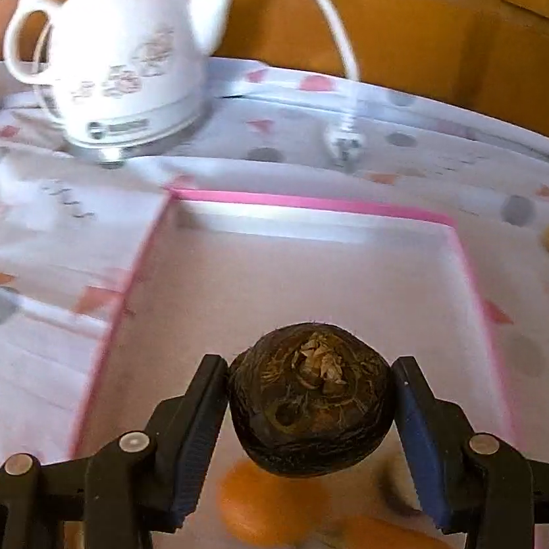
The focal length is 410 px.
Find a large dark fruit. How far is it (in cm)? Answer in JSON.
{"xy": [312, 397], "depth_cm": 9.9}
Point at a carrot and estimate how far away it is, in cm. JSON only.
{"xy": [360, 536], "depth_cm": 12.7}
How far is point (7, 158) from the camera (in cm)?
30.4
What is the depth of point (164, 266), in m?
0.230
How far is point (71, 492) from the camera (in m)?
0.062
